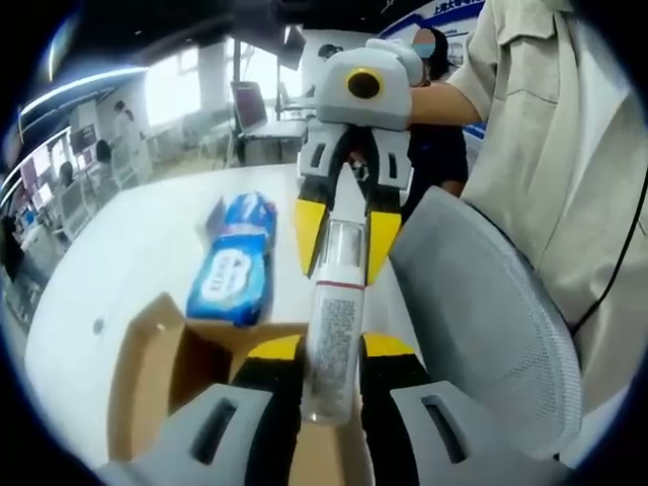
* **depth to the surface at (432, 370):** 261 mm
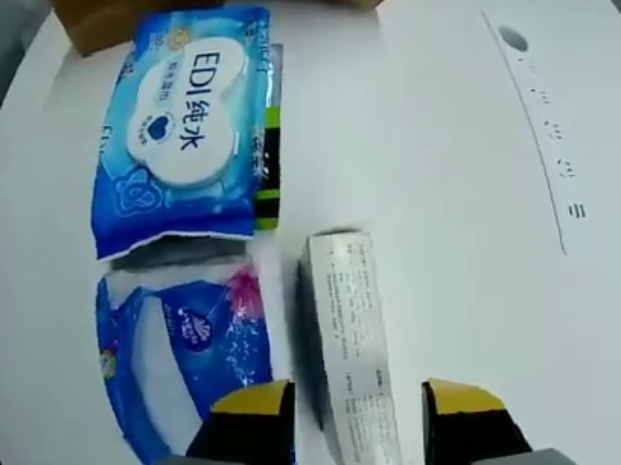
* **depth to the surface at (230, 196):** 166 mm
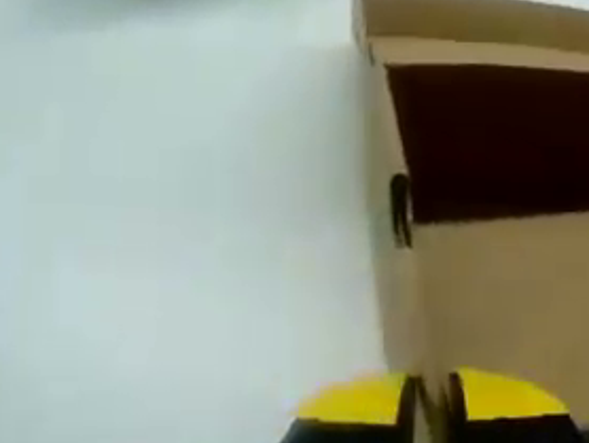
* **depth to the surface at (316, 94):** 304 mm
